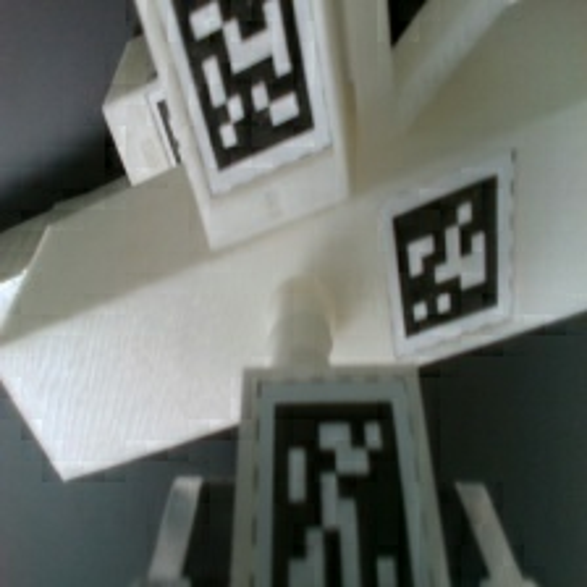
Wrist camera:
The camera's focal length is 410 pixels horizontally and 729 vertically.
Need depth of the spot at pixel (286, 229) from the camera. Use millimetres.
Somewhere near 85 millimetres.
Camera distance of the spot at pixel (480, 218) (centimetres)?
8.4 centimetres from the camera.
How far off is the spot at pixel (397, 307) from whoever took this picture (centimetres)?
Maybe 9.2 centimetres.
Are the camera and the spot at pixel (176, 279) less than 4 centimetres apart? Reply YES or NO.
NO
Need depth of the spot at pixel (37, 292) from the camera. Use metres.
I'd estimate 0.105 metres.
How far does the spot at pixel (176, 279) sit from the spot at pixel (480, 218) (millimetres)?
Roughly 64 millimetres.
